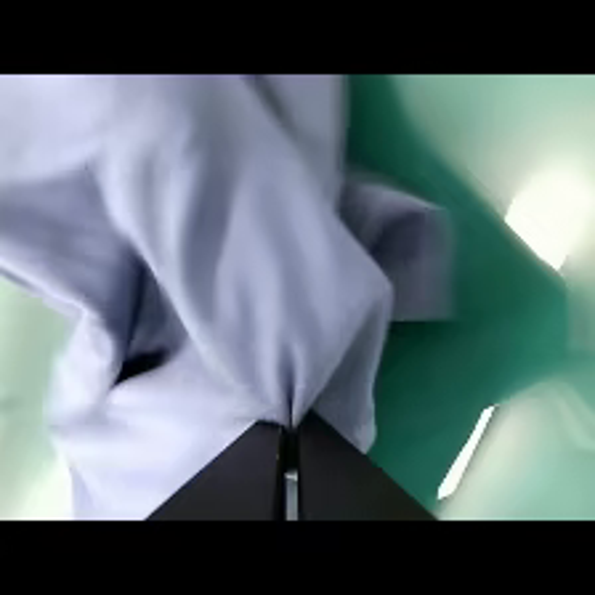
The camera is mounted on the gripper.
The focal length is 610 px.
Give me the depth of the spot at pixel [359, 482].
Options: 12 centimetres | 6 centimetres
12 centimetres
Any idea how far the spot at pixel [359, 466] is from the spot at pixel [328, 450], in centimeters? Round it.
1 centimetre
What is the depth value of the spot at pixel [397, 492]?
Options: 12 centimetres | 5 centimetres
12 centimetres
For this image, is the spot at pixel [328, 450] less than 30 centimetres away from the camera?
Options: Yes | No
Yes
